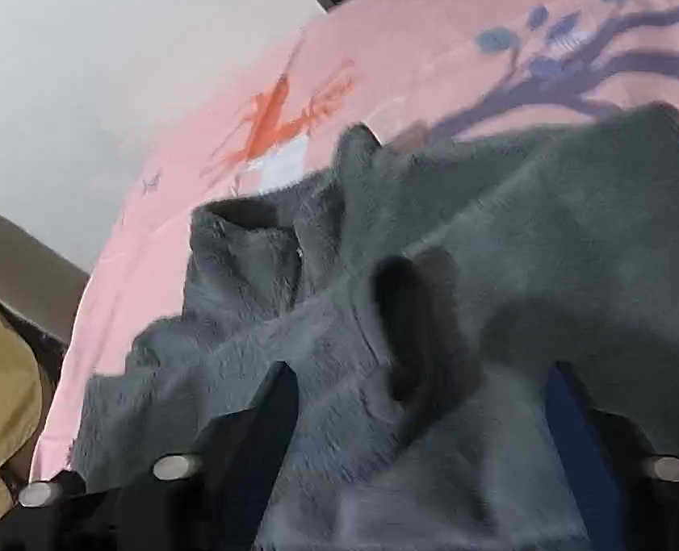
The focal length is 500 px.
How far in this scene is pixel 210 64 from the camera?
685 mm

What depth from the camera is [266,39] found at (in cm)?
64.1

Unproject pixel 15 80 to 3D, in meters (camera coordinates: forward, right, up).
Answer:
(0.733, -0.623, 0.340)

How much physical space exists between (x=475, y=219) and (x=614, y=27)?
0.162m

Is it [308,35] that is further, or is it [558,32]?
[308,35]

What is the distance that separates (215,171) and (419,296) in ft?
1.272

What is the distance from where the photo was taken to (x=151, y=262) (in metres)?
0.510

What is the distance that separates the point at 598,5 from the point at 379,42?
221mm

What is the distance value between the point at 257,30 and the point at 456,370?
0.618m

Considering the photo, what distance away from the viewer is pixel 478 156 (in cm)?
22.1

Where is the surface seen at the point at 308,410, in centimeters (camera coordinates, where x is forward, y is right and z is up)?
(19.2, -1.3, -5.3)

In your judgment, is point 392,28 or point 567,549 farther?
point 392,28

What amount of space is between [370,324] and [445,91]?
0.199 m

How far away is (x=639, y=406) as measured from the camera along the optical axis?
4.50 inches

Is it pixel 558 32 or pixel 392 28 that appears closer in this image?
pixel 558 32

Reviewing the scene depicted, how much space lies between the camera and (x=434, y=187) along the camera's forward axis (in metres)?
0.234

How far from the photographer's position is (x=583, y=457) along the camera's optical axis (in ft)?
0.271

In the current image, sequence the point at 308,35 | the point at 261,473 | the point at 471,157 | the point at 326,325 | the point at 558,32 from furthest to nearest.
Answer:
the point at 308,35, the point at 558,32, the point at 471,157, the point at 326,325, the point at 261,473

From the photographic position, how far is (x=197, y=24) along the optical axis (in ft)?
2.067

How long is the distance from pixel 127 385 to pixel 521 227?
275 millimetres

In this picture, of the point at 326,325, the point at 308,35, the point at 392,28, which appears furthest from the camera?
the point at 308,35

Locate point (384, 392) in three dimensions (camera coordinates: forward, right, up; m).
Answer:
(0.160, 0.014, -0.038)

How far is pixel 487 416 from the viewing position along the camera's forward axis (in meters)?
0.144
